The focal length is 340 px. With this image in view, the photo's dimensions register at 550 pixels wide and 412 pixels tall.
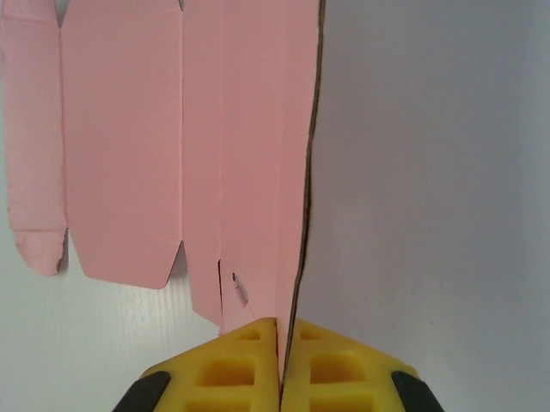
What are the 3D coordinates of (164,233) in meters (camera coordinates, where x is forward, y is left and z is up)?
(0.217, 0.073, -0.018)

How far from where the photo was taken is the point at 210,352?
7.2cm

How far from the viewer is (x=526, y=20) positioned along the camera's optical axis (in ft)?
0.679

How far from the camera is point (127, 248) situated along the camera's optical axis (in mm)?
223

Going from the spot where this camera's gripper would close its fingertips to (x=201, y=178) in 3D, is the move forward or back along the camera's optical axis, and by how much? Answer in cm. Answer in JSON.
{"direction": "forward", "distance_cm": 10.1}

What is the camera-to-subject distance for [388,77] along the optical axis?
0.218m

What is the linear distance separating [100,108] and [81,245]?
93 mm

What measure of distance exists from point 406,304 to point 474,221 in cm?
6.8

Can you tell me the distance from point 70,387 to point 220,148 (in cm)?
20.3

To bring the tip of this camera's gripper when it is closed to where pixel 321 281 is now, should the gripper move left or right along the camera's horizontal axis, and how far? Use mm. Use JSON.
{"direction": "right", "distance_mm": 29}

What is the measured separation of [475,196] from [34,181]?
287 millimetres

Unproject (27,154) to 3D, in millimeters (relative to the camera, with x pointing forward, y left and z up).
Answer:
(219, 164, 33)

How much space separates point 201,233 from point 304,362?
0.464 feet

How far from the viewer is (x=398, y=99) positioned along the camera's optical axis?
0.711 ft

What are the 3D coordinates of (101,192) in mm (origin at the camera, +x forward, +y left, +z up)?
(219, 115, 9)

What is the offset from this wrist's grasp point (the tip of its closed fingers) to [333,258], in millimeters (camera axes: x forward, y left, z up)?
(128, -36, 1)

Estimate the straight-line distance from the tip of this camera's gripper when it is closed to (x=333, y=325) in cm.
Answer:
14.0

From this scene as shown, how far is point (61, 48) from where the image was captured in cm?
21.4

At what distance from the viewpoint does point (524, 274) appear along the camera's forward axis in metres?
0.206

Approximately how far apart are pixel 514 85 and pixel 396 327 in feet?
0.558

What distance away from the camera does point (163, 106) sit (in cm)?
20.7

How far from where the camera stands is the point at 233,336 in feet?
0.258
